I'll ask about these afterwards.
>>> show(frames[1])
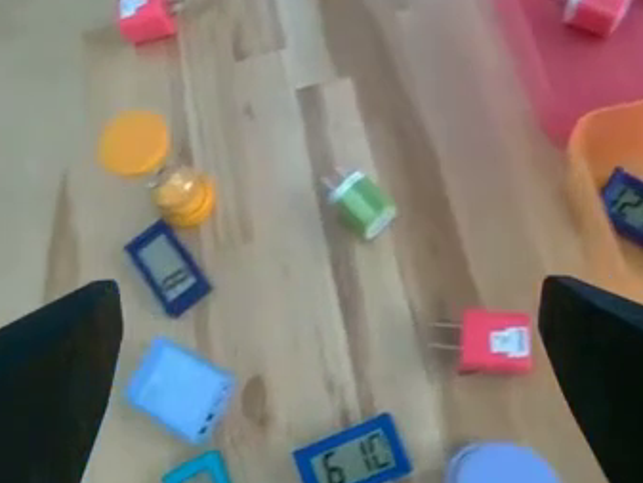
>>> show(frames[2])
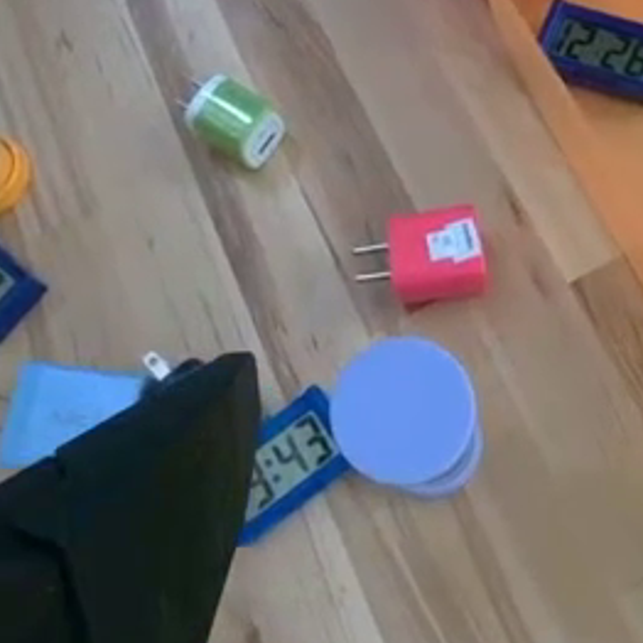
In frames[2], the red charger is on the right.
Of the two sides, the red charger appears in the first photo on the right.
